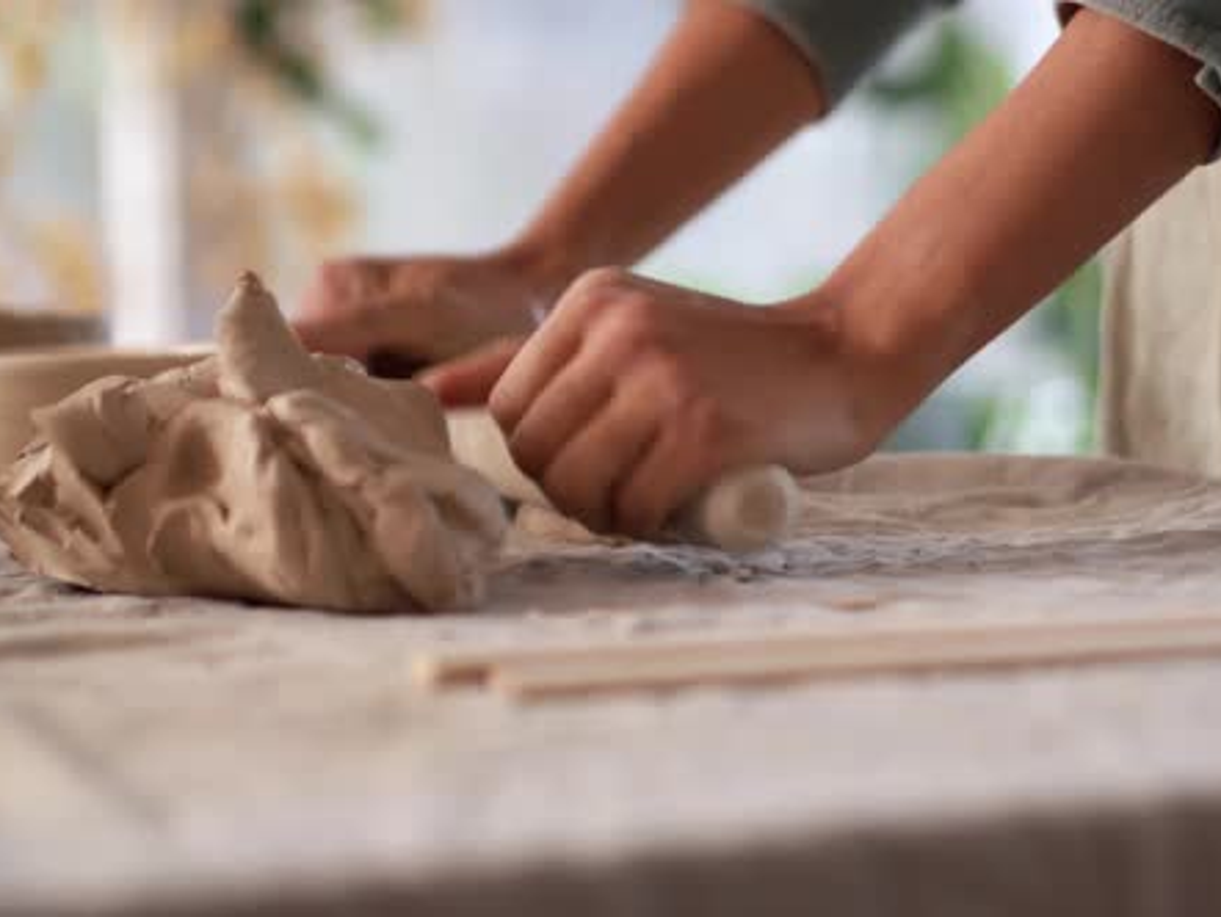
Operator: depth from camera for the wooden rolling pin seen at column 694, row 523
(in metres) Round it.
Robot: 1.4
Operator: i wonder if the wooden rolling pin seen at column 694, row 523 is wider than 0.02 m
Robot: Yes.
